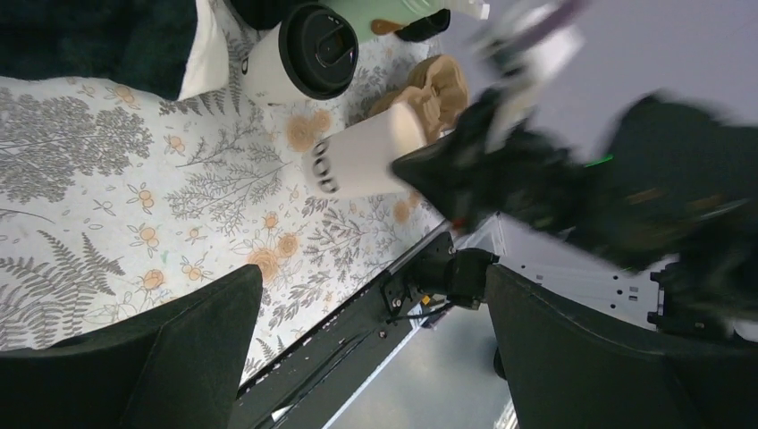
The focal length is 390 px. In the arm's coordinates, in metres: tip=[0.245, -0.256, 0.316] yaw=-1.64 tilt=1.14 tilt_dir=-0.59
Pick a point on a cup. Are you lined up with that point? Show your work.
Cup: pixel (298, 64)
Going straight down, the gripper lands at: (136, 246)
Gap right in the picture ≈ 0.095 m
Gap up in the picture ≈ 0.166 m
Picture right, in the arm's axes = (cos(yaw), sin(yaw)) = (cos(-1.64), sin(-1.64)) = (-0.069, -0.998)
Picture up, in the arm's axes = (-sin(yaw), cos(yaw)) = (0.998, -0.069)
Move = gap right × picture right + gap up × picture up = 0.095 × (-0.069, -0.998) + 0.166 × (0.998, -0.069) = (0.159, -0.106) m
New position = tip + move = (0.245, -0.256) + (0.159, -0.106) = (0.404, -0.362) m
Distance to move = √(0.159² + (-0.106)²) = 0.191 m
Lined up (within 0.02 m)? 0.191 ≥ 0.02, so no
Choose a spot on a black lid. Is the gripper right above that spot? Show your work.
Black lid: pixel (316, 35)
Going straight down, the gripper lands at: (136, 246)
Gap right in the picture ≈ 0.108 m
Gap up in the picture ≈ 0.196 m
Picture right, in the arm's axes = (cos(yaw), sin(yaw)) = (cos(-1.64), sin(-1.64)) = (-0.069, -0.998)
Picture up, in the arm's axes = (-sin(yaw), cos(yaw)) = (0.998, -0.069)
Move = gap right × picture right + gap up × picture up = 0.108 × (-0.069, -0.998) + 0.196 × (0.998, -0.069) = (0.188, -0.121) m
New position = tip + move = (0.245, -0.256) + (0.188, -0.121) = (0.433, -0.377) m
Distance to move = √(0.188² + (-0.121)²) = 0.224 m
Lined up (within 0.02 m)? 0.224 ≥ 0.02, so no
